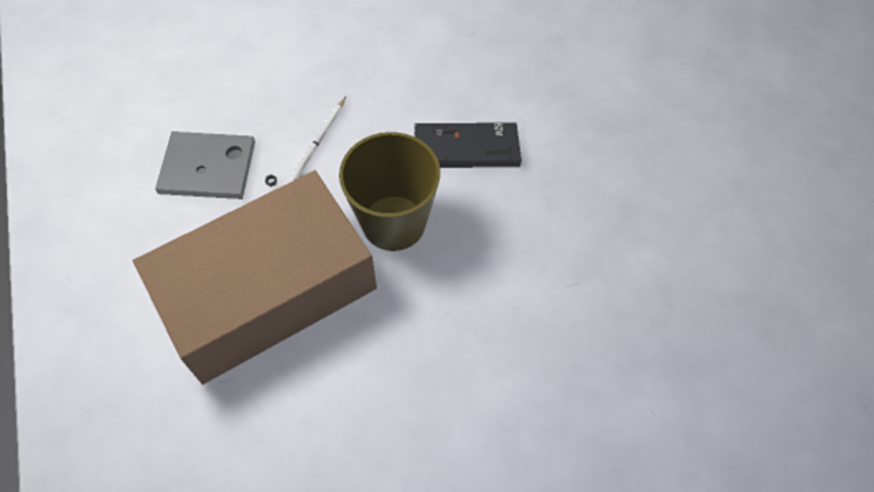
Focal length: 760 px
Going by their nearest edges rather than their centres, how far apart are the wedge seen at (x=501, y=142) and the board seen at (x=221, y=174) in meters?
0.146

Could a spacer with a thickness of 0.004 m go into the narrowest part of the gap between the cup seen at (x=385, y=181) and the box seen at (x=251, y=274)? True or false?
true

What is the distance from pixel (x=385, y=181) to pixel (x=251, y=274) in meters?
0.148

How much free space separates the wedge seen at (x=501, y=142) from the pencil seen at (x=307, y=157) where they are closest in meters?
0.069

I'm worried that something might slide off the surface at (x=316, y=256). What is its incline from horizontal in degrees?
0

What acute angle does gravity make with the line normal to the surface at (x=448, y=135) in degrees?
12

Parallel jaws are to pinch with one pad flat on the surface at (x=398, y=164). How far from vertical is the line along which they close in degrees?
81

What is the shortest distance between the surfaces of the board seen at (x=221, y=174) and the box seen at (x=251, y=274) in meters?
0.046

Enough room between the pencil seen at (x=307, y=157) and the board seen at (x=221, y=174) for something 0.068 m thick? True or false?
false

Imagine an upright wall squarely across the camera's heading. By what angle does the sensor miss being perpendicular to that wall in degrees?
28

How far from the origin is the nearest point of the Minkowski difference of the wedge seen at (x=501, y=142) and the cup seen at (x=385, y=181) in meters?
0.030

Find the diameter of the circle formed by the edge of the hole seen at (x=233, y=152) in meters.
0.015

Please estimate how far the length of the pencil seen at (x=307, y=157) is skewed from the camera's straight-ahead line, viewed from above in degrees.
23

